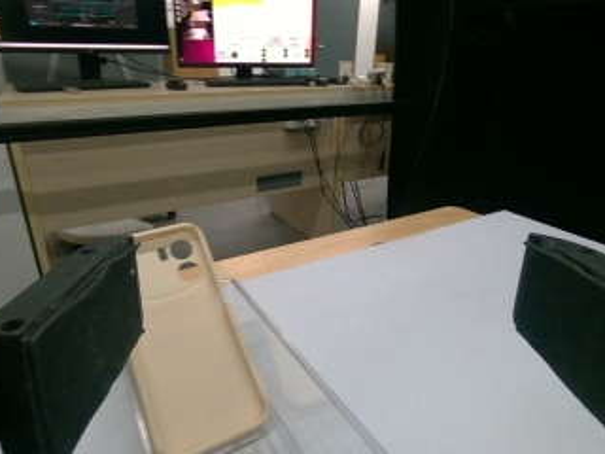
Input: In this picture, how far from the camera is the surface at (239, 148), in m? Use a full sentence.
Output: Relative to the camera, the surface at (239, 148) sits at a depth of 1.550 m.
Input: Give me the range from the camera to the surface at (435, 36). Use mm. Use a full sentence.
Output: The distance between the lens and the surface at (435, 36) is 1440 mm.
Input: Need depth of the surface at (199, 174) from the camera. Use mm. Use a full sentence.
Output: Looking through the camera, the surface at (199, 174) is about 1510 mm away.
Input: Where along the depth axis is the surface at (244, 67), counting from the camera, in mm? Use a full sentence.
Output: Measured from the camera, the surface at (244, 67) is 1793 mm away.
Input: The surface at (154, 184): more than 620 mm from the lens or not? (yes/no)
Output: Yes
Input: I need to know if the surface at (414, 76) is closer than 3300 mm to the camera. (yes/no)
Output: Yes
